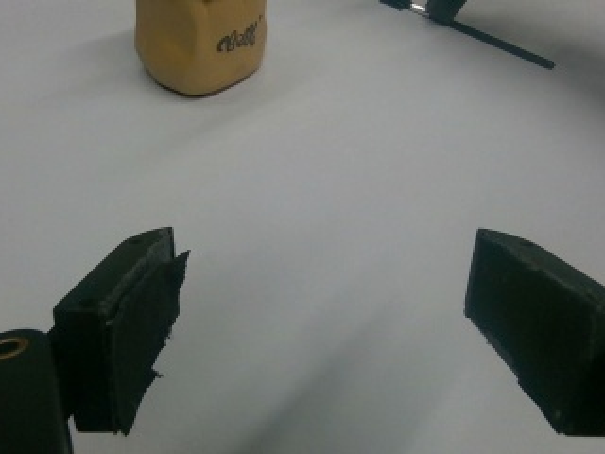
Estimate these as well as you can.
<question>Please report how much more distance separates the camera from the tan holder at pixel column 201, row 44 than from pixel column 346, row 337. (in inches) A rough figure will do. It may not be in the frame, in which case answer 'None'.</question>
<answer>2 in</answer>
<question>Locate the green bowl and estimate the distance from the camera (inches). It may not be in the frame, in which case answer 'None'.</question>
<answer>None</answer>
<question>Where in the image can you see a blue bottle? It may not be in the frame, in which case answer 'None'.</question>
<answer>None</answer>
